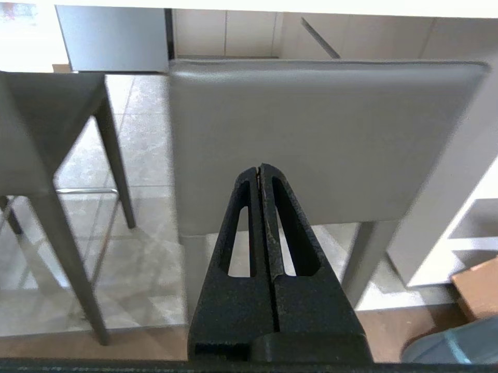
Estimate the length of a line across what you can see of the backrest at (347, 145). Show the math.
Actual span ≈ 36.1 cm
Edges: (173, 147), (444, 144)
Apparent span = √((444 - 173)² + (147 - 144)²) = 271 px
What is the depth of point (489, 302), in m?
0.856
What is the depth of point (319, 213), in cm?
51.3
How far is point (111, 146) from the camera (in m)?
0.954
